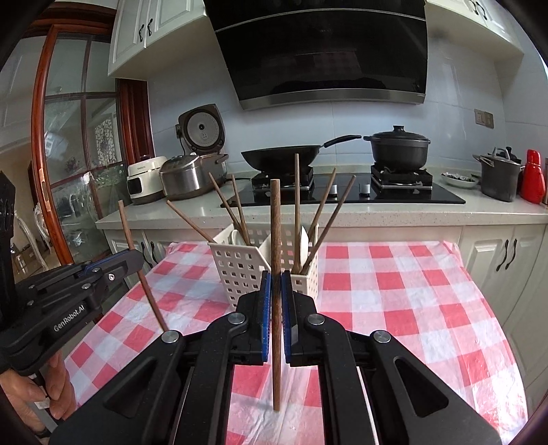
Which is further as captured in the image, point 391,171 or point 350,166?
point 350,166

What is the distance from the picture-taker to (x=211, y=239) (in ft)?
0.985

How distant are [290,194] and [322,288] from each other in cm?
37.9

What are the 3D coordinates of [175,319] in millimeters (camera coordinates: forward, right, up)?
(347, -191, -179)

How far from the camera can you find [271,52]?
0.668 m

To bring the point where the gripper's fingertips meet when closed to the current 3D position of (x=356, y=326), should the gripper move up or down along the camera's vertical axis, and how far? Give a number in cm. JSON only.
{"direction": "down", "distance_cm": 12.3}

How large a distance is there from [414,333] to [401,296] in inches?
3.60

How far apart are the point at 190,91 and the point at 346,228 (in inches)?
46.43

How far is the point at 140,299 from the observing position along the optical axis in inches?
15.87

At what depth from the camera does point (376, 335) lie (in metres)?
0.066

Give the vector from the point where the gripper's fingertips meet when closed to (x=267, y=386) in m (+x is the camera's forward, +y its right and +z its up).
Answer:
(0.090, -0.011, -0.173)

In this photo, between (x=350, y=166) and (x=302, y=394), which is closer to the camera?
(x=302, y=394)

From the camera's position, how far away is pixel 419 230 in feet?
1.554

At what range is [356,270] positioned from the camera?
433mm

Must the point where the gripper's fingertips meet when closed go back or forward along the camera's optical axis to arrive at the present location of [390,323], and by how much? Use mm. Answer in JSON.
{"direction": "forward", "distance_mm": 151}

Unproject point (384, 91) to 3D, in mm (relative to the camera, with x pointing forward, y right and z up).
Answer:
(720, 495, 610)

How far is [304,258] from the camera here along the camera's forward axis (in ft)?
0.979

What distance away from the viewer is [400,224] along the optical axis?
47.0 centimetres

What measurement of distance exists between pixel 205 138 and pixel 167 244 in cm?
62.2

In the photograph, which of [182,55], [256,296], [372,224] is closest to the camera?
[256,296]

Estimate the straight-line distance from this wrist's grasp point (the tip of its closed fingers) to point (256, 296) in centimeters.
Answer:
3.3

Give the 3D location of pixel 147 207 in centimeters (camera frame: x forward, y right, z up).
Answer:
(87.4, -60.9, 9.0)

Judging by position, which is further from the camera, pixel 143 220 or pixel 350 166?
pixel 350 166

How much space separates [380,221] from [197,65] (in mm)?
1280

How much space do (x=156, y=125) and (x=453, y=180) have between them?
171.3 centimetres

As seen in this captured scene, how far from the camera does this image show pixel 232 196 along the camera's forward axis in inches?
29.00

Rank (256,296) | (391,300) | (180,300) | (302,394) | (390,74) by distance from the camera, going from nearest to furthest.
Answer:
(256,296), (302,394), (391,300), (180,300), (390,74)
